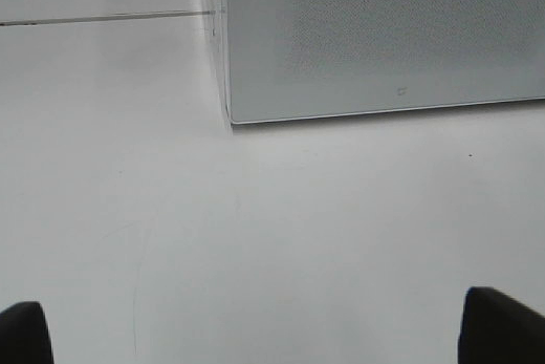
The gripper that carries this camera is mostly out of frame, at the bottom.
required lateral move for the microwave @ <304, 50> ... Right
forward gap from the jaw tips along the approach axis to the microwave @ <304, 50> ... 38.8 cm
